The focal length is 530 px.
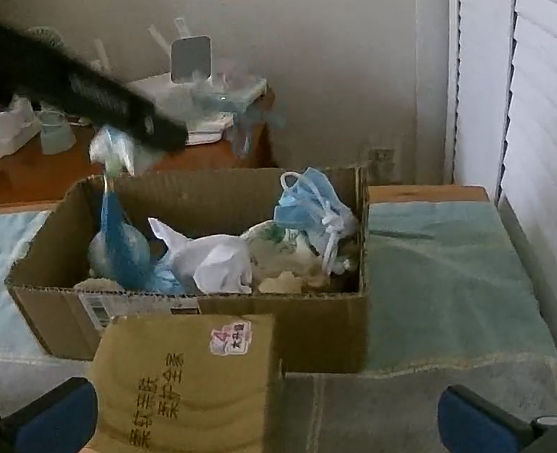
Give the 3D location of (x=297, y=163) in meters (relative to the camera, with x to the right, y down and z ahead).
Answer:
(0.038, -0.128, 1.072)

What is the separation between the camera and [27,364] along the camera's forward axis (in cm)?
34.1

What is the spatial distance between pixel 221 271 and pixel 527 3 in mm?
323

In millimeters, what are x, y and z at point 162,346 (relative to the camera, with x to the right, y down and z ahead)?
(-59, 60, 258)

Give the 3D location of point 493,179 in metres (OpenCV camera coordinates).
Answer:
(0.222, -0.051, 0.515)

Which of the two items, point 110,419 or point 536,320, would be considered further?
point 536,320

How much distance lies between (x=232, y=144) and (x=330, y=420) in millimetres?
541

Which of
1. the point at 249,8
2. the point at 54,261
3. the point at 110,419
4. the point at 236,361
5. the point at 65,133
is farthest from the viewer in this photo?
the point at 249,8

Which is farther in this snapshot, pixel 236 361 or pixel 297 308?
pixel 297 308

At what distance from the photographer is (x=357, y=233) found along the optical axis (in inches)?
12.77

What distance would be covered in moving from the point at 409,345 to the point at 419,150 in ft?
2.524

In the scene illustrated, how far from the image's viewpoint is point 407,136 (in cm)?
101.5

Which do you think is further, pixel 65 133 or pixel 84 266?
pixel 65 133

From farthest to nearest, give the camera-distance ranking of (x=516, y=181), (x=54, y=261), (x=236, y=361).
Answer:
(x=516, y=181), (x=54, y=261), (x=236, y=361)

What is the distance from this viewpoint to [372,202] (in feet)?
1.548

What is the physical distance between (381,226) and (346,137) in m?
0.631

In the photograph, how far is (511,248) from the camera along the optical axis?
39.6 cm

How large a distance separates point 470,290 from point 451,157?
648mm

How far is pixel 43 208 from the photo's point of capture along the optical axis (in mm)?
539

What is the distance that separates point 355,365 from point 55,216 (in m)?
0.238

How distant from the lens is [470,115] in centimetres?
77.9

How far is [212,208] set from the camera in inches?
16.06

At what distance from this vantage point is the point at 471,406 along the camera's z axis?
4.34 inches
